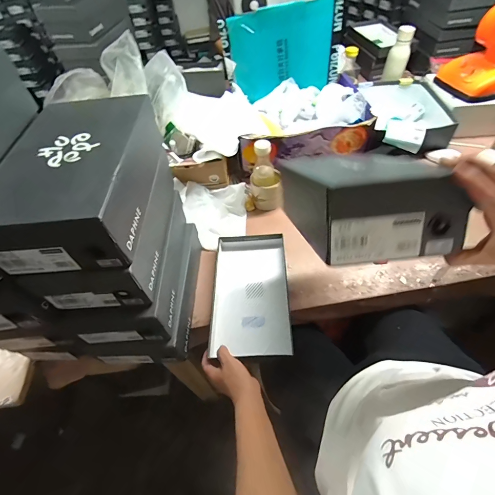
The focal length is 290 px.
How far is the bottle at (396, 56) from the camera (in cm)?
102.5
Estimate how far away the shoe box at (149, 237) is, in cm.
51.3
